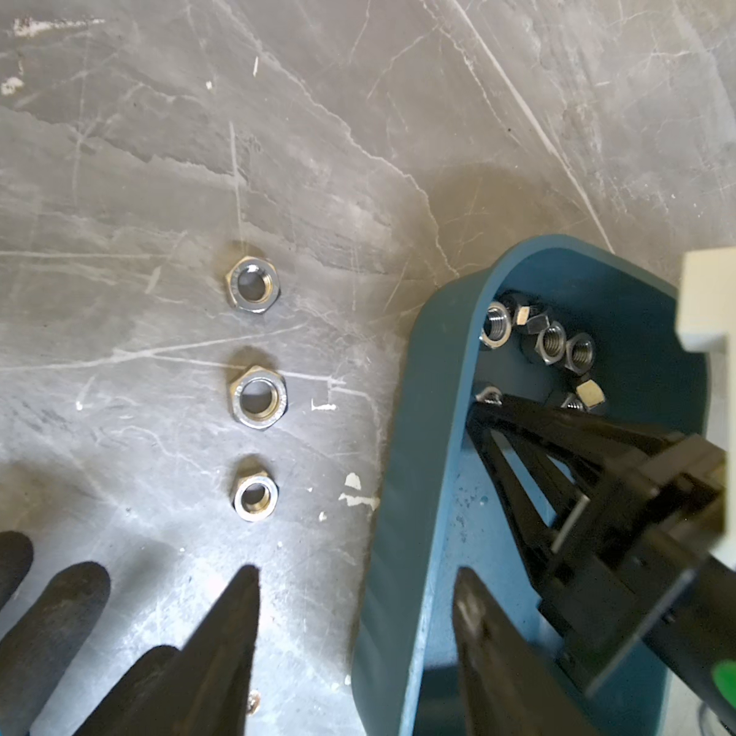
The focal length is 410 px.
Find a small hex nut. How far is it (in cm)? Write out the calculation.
Pixel: (250, 267)
Endpoints: (226, 284), (279, 284)
Apparent size = 279 - 226 = 53 px
Actual size ~ 2.2 cm
Distance from the camera = focal length * actual size / apparent size = 410 * 2.2 / 53 = 17.0 cm
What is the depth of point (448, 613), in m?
0.229
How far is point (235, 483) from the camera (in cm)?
18.0
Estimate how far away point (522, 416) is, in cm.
19.3
